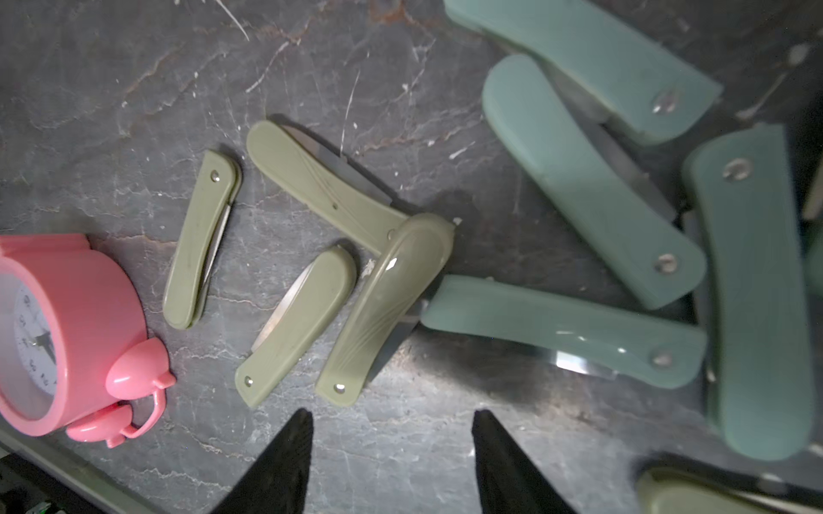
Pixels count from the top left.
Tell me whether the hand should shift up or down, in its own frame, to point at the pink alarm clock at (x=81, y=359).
It's down.
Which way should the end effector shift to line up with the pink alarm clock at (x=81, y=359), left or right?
I'm going with left.
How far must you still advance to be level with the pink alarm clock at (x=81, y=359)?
About 5.7 cm, forward only.
